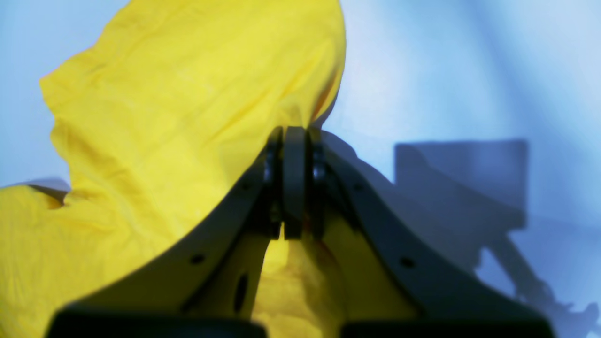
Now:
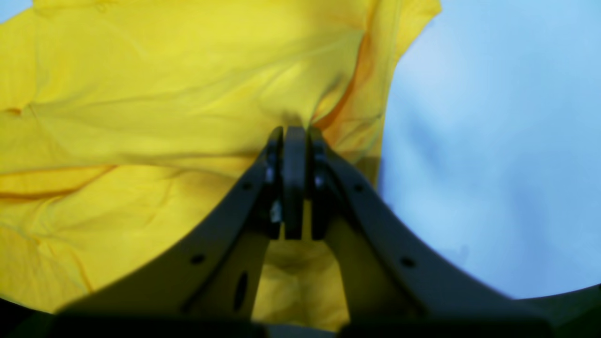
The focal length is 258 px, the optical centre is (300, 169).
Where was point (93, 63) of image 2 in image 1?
out of view
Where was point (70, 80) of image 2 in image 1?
out of view
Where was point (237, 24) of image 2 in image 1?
out of view
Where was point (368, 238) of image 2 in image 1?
on the gripper
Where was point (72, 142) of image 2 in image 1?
out of view
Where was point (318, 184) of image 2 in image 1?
on the gripper
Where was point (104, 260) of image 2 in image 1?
out of view
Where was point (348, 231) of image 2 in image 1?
on the gripper
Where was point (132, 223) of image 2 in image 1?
out of view
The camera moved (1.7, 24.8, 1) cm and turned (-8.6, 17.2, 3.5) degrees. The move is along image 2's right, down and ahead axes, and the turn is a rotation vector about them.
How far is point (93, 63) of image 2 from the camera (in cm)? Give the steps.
Match in image 1: out of view, so can't triangulate
Estimated depth ≈ 14.6 cm
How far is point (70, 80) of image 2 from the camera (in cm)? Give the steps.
Match in image 1: out of view, so can't triangulate
Estimated depth ≈ 14.8 cm
